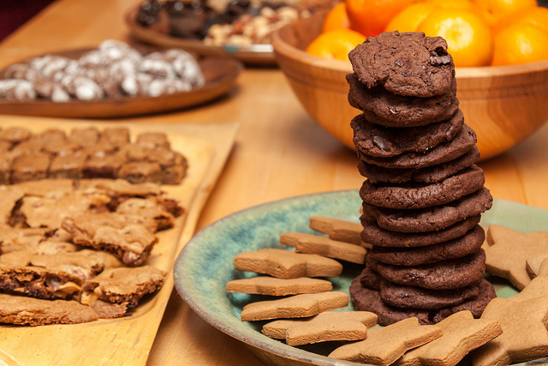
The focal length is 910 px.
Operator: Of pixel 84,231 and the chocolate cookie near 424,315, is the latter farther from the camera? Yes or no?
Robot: No
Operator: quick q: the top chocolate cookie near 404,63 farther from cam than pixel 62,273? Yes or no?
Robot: No
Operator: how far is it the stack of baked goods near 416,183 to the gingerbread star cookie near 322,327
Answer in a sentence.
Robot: The actual distance between the stack of baked goods near 416,183 and the gingerbread star cookie near 322,327 is close to 0.09 m.
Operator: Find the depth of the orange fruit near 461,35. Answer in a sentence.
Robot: The orange fruit near 461,35 appears at a camera distance of 0.68 m.
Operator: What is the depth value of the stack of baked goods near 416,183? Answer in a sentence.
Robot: From where the picture was taken, the stack of baked goods near 416,183 is about 0.49 m away.
